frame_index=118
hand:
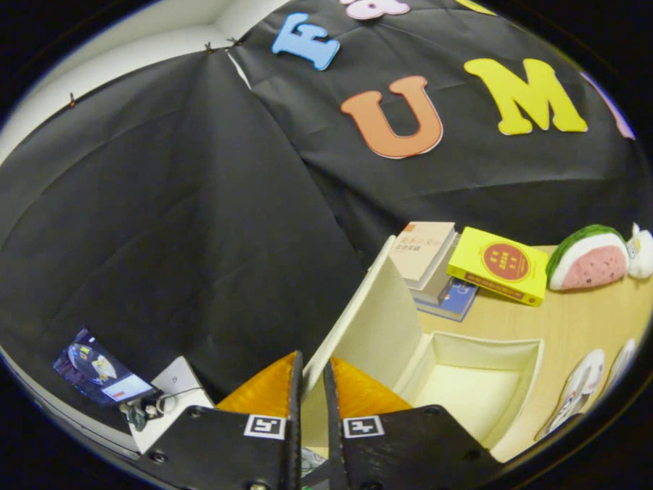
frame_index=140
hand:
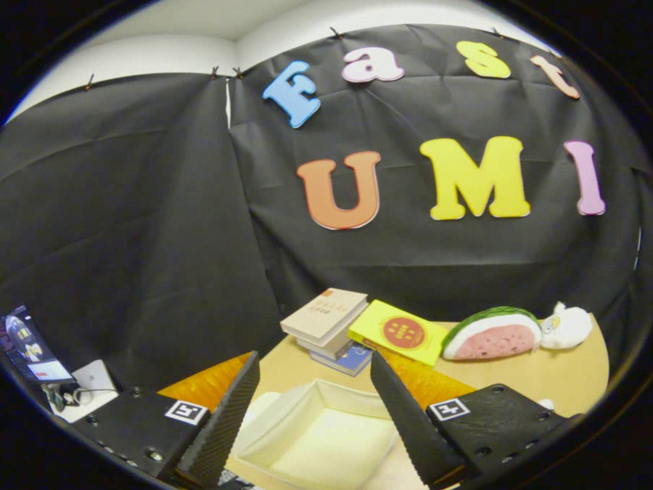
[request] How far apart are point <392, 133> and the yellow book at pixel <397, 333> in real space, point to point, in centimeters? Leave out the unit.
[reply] 72.9
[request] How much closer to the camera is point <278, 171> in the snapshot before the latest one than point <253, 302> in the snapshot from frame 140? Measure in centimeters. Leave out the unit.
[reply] 15.4
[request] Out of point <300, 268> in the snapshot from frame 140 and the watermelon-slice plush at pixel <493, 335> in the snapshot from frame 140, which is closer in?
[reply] watermelon-slice plush at pixel <493, 335> in the snapshot from frame 140
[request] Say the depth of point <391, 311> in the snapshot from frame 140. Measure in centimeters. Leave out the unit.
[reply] 64.6
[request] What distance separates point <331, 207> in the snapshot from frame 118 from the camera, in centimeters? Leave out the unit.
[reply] 102.1
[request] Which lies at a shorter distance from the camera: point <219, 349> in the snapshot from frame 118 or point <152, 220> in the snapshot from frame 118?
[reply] point <152, 220> in the snapshot from frame 118
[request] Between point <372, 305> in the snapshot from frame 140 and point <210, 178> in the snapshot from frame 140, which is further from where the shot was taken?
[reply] point <210, 178> in the snapshot from frame 140
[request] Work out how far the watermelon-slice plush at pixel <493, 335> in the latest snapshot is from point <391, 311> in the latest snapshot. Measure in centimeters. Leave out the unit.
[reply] 31.7
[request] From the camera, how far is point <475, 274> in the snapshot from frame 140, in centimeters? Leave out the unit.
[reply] 69.3
